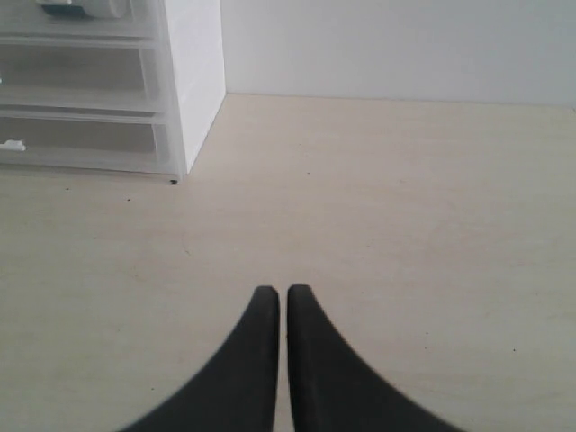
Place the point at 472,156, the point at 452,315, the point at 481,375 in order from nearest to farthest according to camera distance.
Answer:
1. the point at 481,375
2. the point at 452,315
3. the point at 472,156

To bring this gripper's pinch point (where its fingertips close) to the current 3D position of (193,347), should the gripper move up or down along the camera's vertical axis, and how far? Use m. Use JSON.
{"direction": "down", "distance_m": 0.072}

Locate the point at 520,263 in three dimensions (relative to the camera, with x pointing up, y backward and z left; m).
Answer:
(-0.056, -0.383, -0.200)

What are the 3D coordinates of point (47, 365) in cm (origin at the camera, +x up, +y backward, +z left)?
(-11.1, -29.7, 15.9)

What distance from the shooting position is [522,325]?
1.082ft

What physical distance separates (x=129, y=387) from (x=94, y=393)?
2.1cm

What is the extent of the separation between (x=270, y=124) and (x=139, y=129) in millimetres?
192

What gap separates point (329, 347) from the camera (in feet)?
0.28

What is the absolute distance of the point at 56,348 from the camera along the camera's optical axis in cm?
30.8

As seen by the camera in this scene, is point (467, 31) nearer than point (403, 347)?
No

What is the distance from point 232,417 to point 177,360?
261 millimetres

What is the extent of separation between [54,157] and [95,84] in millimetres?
102

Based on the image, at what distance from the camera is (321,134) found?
57.1 cm

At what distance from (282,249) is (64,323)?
0.18m

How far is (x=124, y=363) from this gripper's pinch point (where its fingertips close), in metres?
0.22

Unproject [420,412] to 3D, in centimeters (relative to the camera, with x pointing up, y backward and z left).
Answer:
(-3.1, -6.4, -1.9)

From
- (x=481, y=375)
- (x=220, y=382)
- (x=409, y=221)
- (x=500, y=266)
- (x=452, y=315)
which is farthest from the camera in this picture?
(x=409, y=221)

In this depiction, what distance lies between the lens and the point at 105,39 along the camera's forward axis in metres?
0.40

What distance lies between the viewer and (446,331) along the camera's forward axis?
1.061ft

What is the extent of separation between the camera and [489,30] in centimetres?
59.1

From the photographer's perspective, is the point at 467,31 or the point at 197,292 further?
the point at 467,31

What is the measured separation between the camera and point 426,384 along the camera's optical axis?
11.40 inches

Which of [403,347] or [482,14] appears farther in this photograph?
[482,14]

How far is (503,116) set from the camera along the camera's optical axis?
2.036 feet

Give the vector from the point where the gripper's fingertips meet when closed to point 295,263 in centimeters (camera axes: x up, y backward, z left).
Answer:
(-2.4, -25.8, -0.8)

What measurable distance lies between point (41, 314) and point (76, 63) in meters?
0.23

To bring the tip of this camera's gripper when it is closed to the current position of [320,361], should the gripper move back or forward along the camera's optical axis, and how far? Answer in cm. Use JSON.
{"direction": "back", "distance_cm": 4.1}
